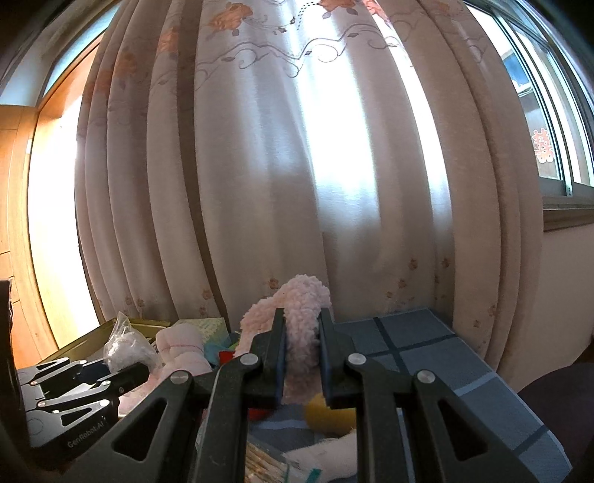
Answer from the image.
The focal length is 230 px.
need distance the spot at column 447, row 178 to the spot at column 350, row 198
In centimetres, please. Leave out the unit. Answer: 15.3
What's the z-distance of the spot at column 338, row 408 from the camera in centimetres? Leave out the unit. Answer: 6.5
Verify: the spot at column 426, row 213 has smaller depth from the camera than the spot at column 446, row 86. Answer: No.
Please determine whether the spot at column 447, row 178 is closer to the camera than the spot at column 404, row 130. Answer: Yes.
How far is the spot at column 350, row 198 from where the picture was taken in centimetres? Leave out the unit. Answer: 33.8
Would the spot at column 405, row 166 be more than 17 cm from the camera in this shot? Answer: Yes.
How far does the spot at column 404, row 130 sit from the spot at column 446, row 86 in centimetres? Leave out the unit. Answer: 10.6
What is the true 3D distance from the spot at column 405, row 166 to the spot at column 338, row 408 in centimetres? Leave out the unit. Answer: 33.9
